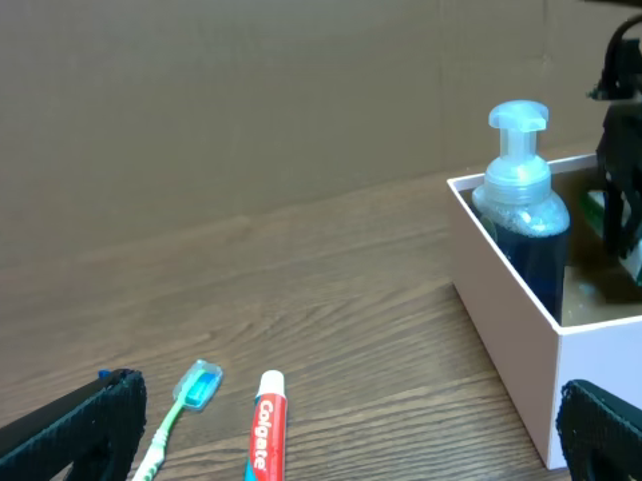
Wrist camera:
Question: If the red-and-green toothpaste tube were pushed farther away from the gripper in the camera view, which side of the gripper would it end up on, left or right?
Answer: left

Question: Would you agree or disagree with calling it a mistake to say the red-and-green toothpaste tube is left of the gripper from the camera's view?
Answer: disagree

